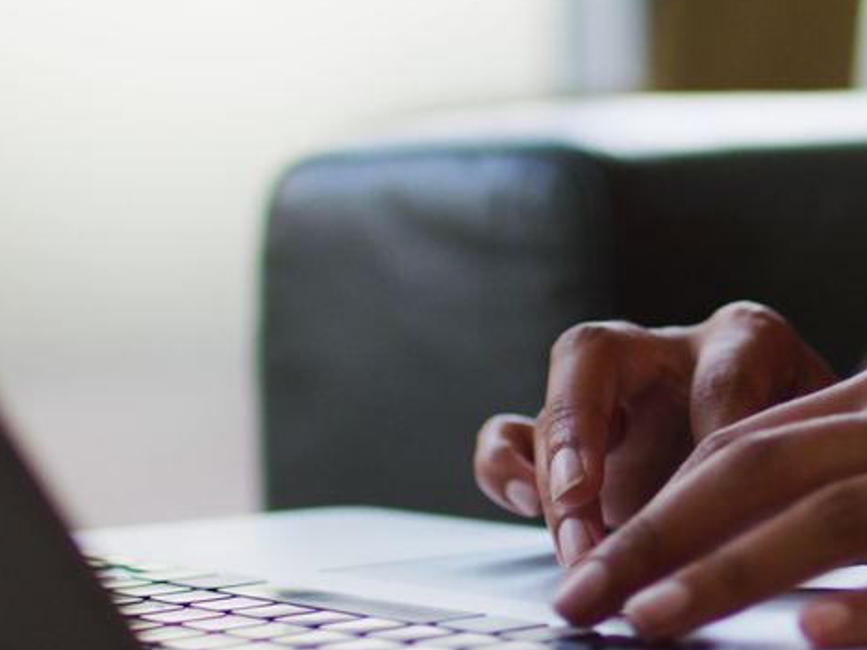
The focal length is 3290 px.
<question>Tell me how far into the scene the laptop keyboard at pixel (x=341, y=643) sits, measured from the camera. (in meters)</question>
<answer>The depth is 0.987 m.</answer>
